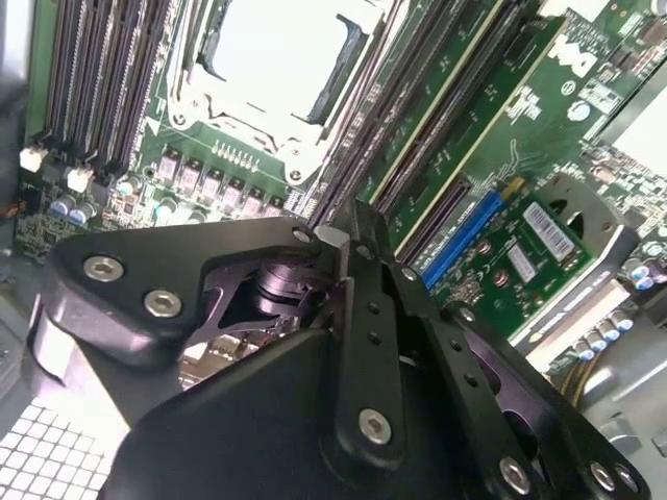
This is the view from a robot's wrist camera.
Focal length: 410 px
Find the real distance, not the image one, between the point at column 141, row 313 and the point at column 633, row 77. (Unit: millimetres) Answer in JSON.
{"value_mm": 198}

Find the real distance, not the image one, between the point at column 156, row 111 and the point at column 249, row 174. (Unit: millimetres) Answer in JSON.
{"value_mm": 47}

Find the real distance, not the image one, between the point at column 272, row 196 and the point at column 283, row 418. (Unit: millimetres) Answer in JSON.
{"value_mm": 145}

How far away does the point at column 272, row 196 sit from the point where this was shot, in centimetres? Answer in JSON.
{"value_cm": 19.9}

